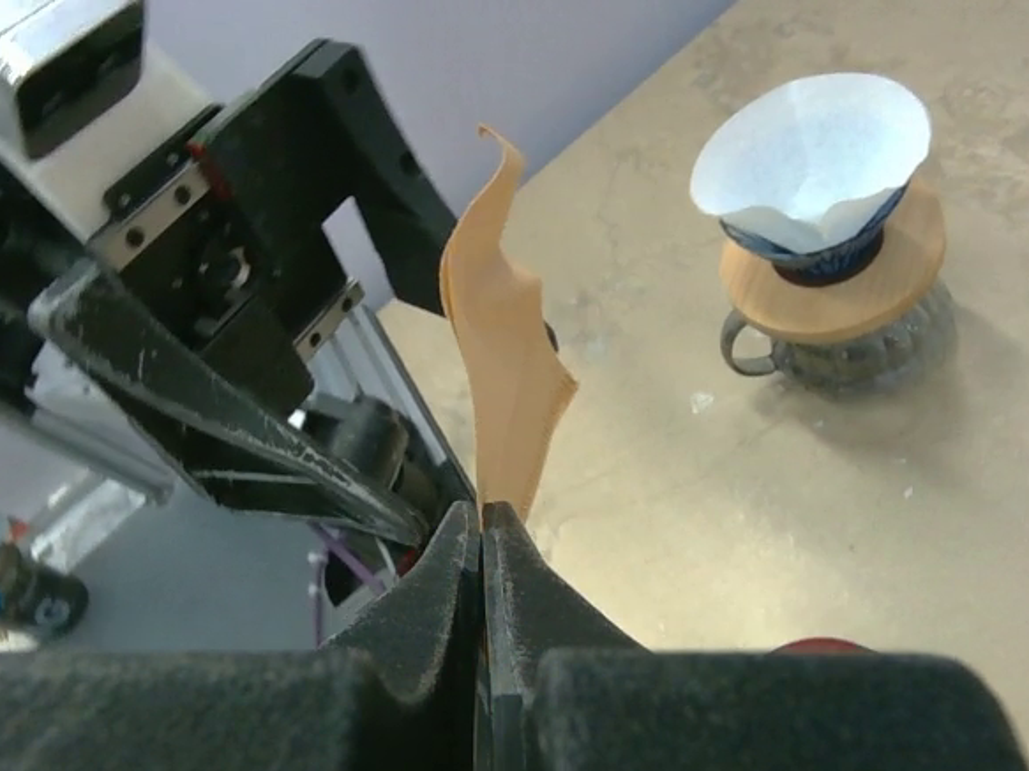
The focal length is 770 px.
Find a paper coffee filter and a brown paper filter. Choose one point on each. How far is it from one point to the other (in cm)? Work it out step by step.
Paper coffee filter: at (819, 149), depth ≈ 38.3 cm
Brown paper filter: at (523, 387), depth ≈ 16.3 cm
Difference in the image plane ≈ 20.8 cm
Depth difference = 38.3 − 16.3 = 22.0 cm
Distance = √(difference in the image plane² + depth difference²) = √(20.8² + 22.0²) = 30.3 cm
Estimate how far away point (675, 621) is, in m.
0.492
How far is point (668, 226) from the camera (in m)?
0.648
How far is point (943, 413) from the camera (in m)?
0.464
